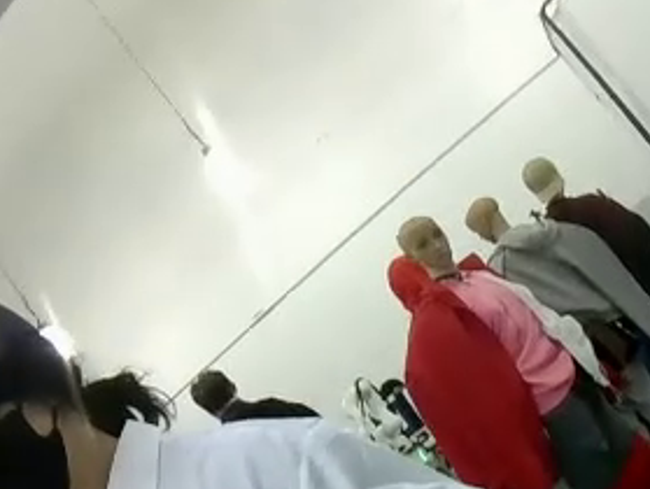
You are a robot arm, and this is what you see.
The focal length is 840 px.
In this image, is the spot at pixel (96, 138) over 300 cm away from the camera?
yep
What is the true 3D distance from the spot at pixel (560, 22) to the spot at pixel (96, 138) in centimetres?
371 cm
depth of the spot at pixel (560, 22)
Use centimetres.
339 cm
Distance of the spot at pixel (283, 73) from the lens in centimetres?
562 cm
